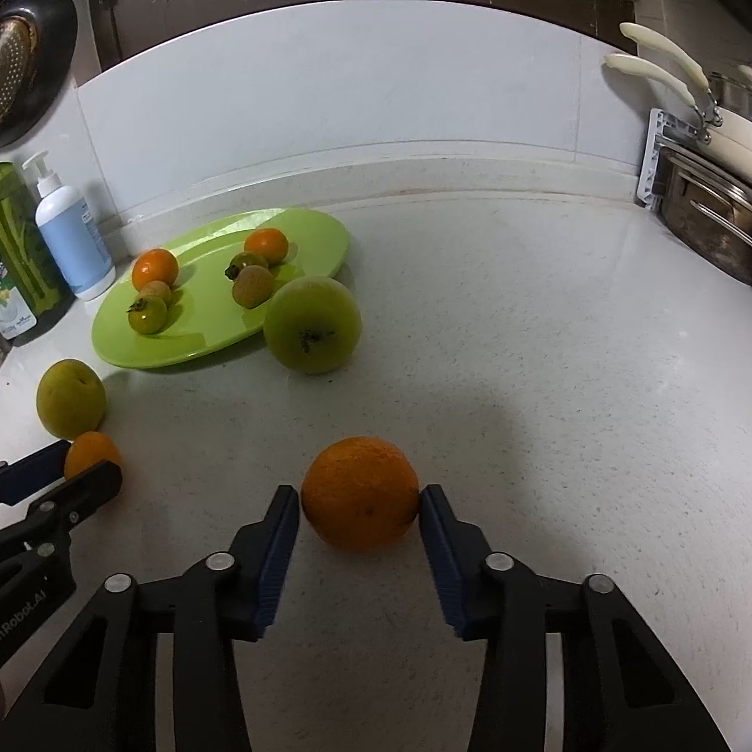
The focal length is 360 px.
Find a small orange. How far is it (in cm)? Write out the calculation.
Location: (361, 484)
Endpoints: (308, 518), (413, 469)
Size in pixels = √((413 − 308)² + (518 − 469)²) = 116 px
Real size ≈ 3.8 cm
Distance from the camera = focal length × real size ÷ size in pixels = 360 × 3.8 ÷ 116 = 11.8 cm
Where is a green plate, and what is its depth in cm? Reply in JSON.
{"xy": [207, 322], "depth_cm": 22.6}
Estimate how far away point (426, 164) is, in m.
0.33
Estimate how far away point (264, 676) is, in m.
0.10
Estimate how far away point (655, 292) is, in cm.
21.7
